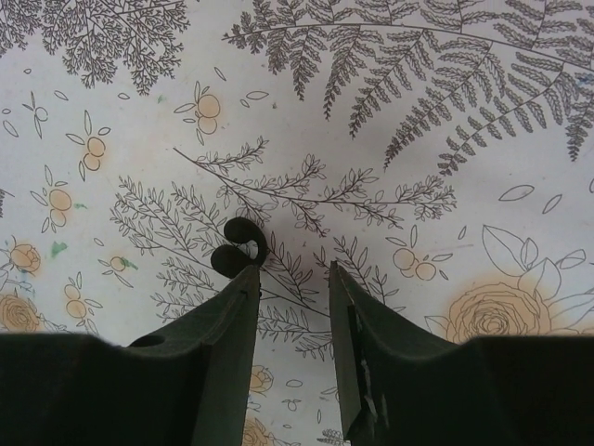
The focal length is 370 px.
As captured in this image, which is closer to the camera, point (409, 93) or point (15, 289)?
point (409, 93)

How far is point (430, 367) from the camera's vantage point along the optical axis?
0.043 m

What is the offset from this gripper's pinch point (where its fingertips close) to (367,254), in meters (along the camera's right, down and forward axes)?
(0.031, -0.007, 0.008)

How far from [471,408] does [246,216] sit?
137 mm

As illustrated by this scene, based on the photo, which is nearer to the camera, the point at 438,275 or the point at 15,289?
the point at 438,275

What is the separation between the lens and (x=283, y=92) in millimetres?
147

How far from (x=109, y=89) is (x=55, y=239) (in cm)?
8.5

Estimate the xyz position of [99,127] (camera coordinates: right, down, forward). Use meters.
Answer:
(-0.092, -0.046, 0.168)

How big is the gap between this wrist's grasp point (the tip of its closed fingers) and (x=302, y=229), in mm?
21

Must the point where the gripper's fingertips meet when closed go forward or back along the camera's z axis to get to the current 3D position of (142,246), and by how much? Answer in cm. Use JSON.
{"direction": "forward", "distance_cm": 3.0}

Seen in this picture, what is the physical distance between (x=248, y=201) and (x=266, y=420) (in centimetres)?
11.8

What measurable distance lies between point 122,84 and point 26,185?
78 millimetres

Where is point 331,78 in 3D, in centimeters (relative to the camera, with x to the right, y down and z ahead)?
(1.3, -5.8, 14.2)

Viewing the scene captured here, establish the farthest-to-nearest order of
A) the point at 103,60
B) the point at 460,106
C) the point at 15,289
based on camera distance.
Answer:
the point at 15,289 → the point at 103,60 → the point at 460,106

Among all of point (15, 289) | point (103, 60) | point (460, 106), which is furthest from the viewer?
point (15, 289)

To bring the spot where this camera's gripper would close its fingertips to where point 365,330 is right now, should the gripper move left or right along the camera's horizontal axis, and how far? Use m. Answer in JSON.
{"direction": "right", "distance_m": 0.017}

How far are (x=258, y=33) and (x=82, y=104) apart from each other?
8.9 cm

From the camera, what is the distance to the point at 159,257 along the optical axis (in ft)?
0.589

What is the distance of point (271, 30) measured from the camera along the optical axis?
14.2 cm

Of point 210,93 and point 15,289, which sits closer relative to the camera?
point 210,93

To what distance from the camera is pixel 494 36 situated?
127 mm

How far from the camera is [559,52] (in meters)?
0.125

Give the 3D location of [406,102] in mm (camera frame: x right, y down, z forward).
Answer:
(42, -47, 139)

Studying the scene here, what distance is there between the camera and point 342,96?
0.469ft

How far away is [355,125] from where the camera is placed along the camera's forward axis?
0.145 m

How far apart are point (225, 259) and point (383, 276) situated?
2.76 inches

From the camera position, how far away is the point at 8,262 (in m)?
0.201
